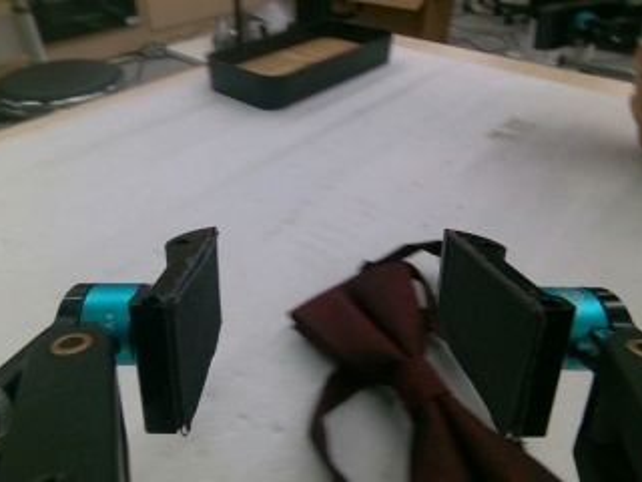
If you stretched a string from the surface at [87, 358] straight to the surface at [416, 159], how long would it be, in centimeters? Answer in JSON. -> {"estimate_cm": 29.0}
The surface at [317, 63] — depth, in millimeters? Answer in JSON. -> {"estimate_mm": 393}
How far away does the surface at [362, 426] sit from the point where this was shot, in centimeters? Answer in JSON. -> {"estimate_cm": 16.3}
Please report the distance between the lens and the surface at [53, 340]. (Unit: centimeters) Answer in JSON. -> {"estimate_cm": 6.4}
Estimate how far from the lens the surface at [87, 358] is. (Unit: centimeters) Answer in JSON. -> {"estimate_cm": 6.0}
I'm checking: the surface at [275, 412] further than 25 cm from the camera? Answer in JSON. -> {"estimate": false}
